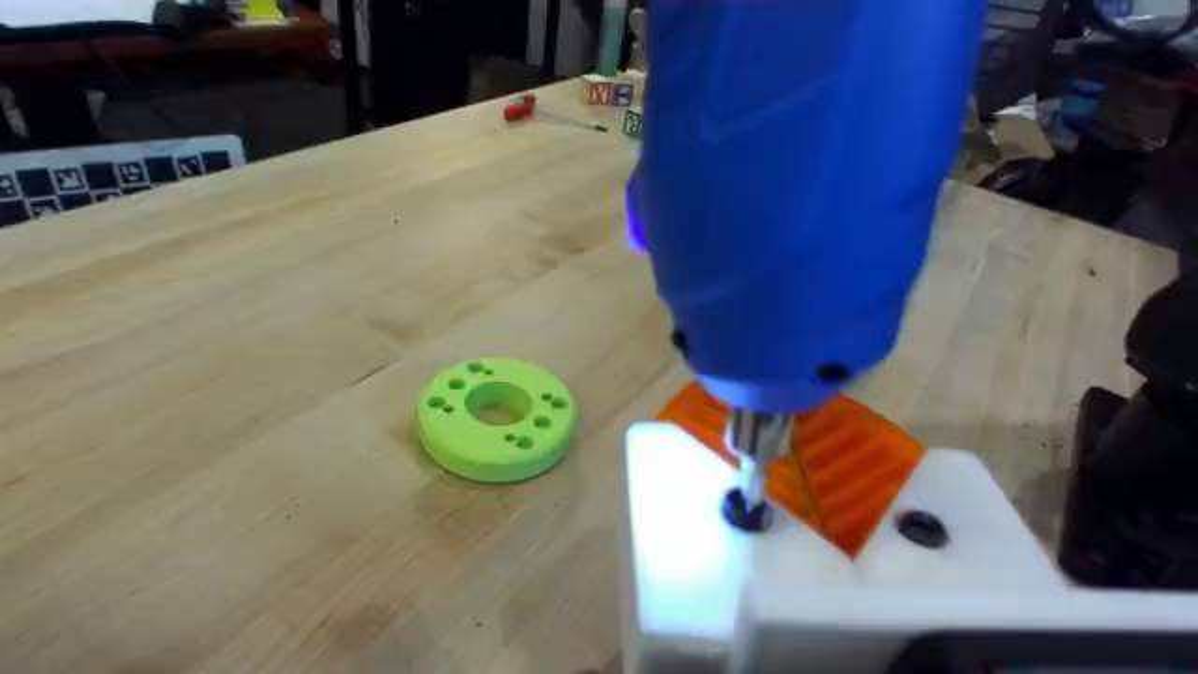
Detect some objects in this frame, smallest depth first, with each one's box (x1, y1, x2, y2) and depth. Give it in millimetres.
- green round disc: [417, 358, 577, 483], 398 mm
- wooden letter block: [623, 107, 642, 139], 823 mm
- red screwdriver: [504, 94, 608, 133], 837 mm
- wooden letter block: [582, 75, 614, 105], 907 mm
- wooden letter block: [620, 69, 648, 105], 937 mm

